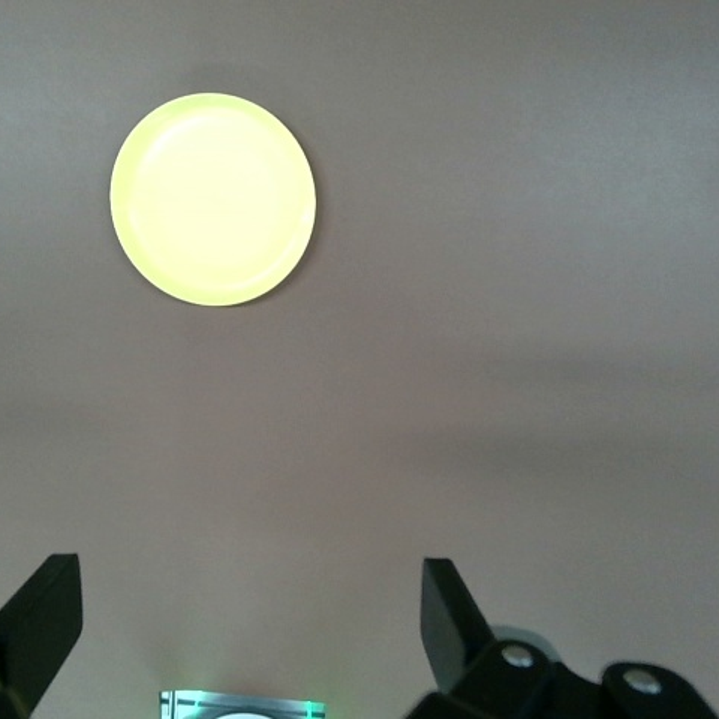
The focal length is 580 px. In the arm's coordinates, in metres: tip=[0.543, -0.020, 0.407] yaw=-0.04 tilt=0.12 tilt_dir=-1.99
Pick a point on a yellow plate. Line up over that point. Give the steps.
Yellow plate: pixel (213, 187)
Spot straight below the gripper: (299, 326)
Gap right in the picture ≈ -0.078 m
Gap up in the picture ≈ 0.130 m
Picture right, in the arm's axes = (cos(yaw), sin(yaw)) = (cos(-0.04), sin(-0.04)) = (0.999, -0.040)
Picture up, in the arm's axes = (-sin(yaw), cos(yaw)) = (0.040, 0.999)
Move = gap right × picture right + gap up × picture up = -0.078 × (0.999, -0.040) + 0.130 × (0.040, 0.999) = (-0.073, 0.133) m
Target = tip + move = (0.543, -0.020) + (-0.073, 0.133) = (0.470, 0.113) m
Length of the move = √((-0.073)² + 0.133²) = 0.152 m
Lined up before the move (within 0.02 m)? 0.152 ≥ 0.02, so no
